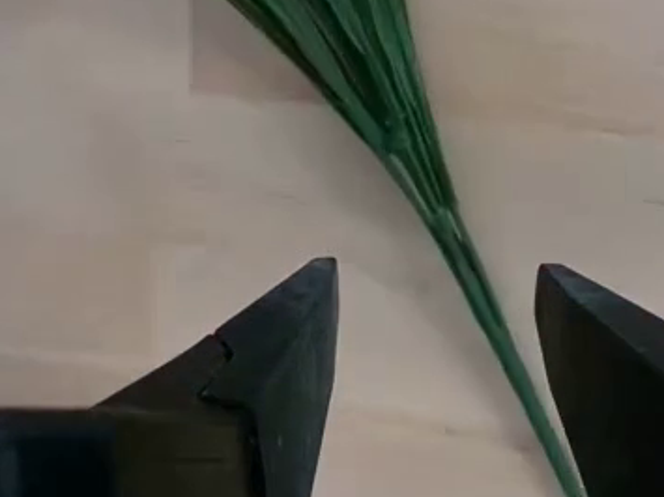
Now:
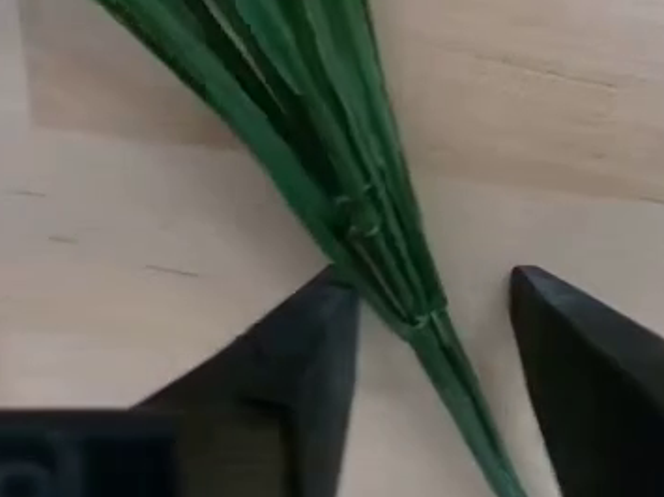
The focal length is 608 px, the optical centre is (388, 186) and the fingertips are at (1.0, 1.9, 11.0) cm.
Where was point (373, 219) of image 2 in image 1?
[405, 136]
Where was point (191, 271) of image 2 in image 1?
[290, 193]
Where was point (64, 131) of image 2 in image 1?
[211, 96]
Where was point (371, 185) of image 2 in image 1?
[405, 114]
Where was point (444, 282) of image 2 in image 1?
[456, 188]
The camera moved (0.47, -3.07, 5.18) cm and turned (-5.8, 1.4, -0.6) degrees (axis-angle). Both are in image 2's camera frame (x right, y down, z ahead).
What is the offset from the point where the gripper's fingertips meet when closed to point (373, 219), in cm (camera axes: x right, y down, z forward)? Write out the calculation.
Match in image 1: (405, 136)
Lens distortion: small
With the camera's turn undone = (405, 136) rotated by (5.8, -1.4, 0.6) degrees = (391, 73)
Parallax in y = 73 - 219 = -146 px
Pixels from centre = 73 - 186 = -113 px
Depth = (focal length × move down - pixels from centre × move ahead) / parallax = (608 × (-3.07) - (-113) × 5.18) / (-146) = (-1866.56 - (-585.34)) / (-146) = -1281.22 / (-146) = 8.8 cm
Right of the camera = (x - centre x) × depth / focal length = (373 - 388) × 8.8 / 608 = -0.2 cm
Down from the camera = (y - centre y) × depth / focal length = (219 - 186) × 8.8 / 608 = 0.5 cm
Offset = (right, down, depth) - fingertips = (-0.2, 0.5, 8.8) - (1.0, 1.9, 11.0) = (-1.2, -1.4, -2.2) cm
Would the fingertips close on that exact spot? no
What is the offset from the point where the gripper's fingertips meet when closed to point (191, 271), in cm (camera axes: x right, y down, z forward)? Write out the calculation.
Match in image 1: (290, 193)
Lens distortion: small
With the camera's turn undone = (290, 193) rotated by (5.8, -1.4, 0.6) degrees = (275, 130)
Parallax in y = 130 - 271 = -141 px
Pixels from centre = 130 - 186 = -56 px
Depth = (focal length × move down - pixels from centre × move ahead) / parallax = (608 × (-3.07) - (-56) × 5.18) / (-141) = (-1866.56 - (-290.08)) / (-141) = -1576.48 / (-141) = 11.2 cm
Right of the camera = (x - centre x) × depth / focal length = (191 - 388) × 11.2 / 608 = -3.6 cm
Down from the camera = (y - centre y) × depth / focal length = (271 - 186) × 11.2 / 608 = 1.6 cm
Offset = (right, down, depth) - fingertips = (-3.6, 1.6, 11.2) - (1.0, 1.9, 11.0) = (-4.6, -0.3, 0.2) cm
Would the fingertips close on that exact spot? maybe
